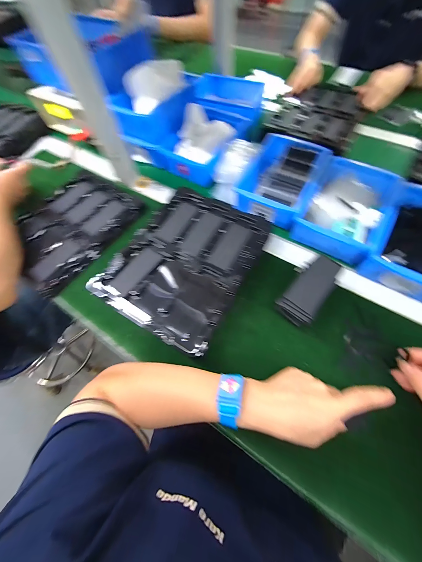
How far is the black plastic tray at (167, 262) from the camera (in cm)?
39.0
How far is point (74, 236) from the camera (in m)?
0.45
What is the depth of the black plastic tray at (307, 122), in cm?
58.4
